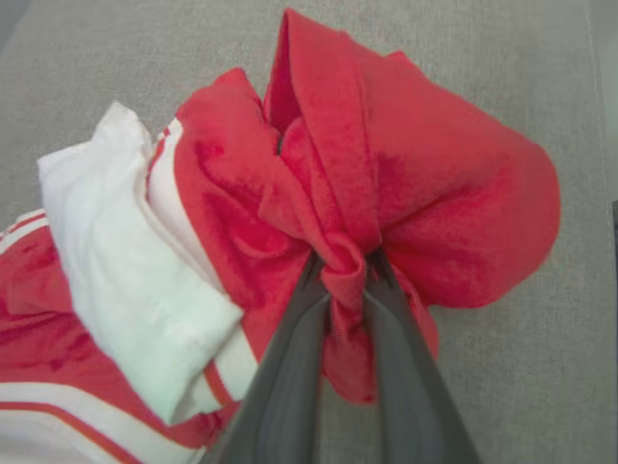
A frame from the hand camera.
### What's the straight distance from the point at column 526, row 313 over to the point at column 38, row 308? In inches, please. Digits only.
8.1

### Distance of the point at column 599, row 181 relative to the point at column 12, row 183? In inches, please. Digits only.
13.7

### Does the camera see the point at column 38, row 308 from a shorter distance than the point at column 564, row 52?
Yes.

### Which is farther away in this picture, the point at column 40, row 360 or the point at column 12, row 183?
point at column 12, row 183

